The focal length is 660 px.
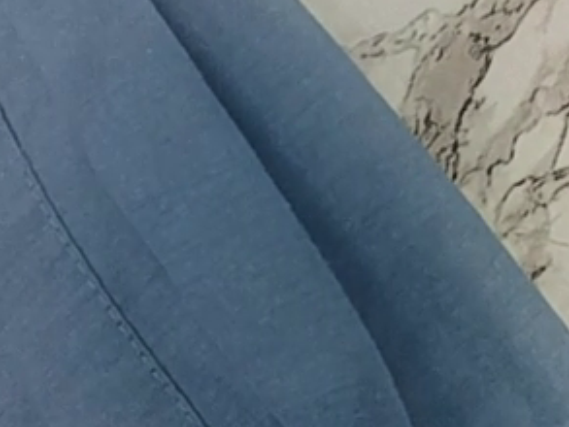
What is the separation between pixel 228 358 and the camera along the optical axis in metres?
0.116

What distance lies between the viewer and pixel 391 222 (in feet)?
0.379

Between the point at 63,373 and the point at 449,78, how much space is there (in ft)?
0.318

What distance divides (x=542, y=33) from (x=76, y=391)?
0.392 ft

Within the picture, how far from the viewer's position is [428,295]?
0.378ft

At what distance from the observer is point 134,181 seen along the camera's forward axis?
4.68 inches

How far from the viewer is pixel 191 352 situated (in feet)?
0.387

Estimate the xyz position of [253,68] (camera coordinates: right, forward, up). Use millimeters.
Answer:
(-6, 117, 26)

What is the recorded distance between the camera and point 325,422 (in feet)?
0.363

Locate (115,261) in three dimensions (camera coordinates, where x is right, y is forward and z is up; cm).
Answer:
(-3.2, 12.0, -0.8)

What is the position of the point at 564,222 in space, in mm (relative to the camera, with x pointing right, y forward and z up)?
(58, 129, -1)

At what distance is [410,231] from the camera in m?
0.115

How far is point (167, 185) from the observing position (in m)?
0.118

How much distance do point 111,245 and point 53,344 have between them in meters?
0.024

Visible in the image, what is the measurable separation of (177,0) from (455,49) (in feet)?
0.183

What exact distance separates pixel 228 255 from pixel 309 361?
24mm

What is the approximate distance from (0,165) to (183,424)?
0.061 metres

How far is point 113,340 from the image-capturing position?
121mm
